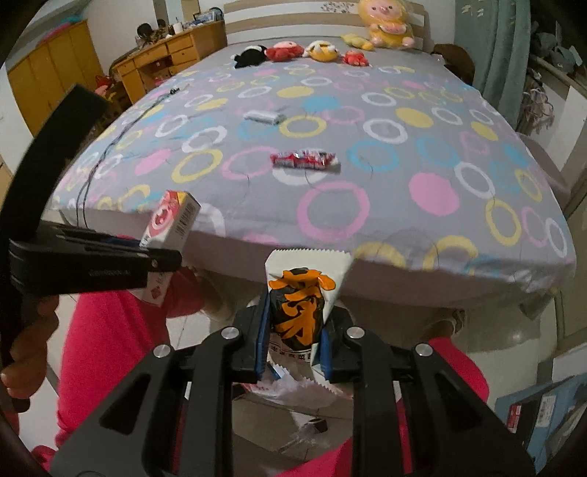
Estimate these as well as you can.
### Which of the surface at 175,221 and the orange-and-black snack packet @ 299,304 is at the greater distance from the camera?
The surface at 175,221

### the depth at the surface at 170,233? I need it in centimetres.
Approximately 17 centimetres

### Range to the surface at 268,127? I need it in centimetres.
Approximately 46 centimetres

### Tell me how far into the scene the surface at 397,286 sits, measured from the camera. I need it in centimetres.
Approximately 35 centimetres

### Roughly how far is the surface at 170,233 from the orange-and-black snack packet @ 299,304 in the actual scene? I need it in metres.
Approximately 0.13 metres

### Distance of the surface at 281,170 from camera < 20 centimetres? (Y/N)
N

